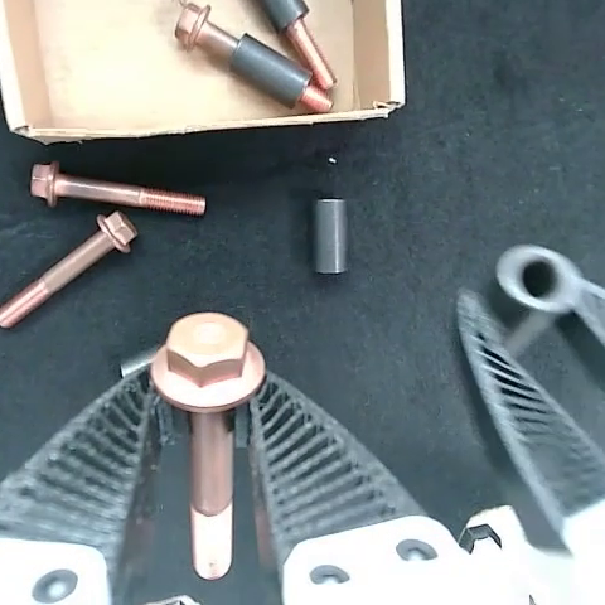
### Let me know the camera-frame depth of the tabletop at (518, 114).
Approximately 26.8 centimeters.

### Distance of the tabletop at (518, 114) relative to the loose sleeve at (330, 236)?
Straight line: 10.5 centimeters.

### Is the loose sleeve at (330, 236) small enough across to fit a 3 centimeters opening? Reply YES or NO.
YES

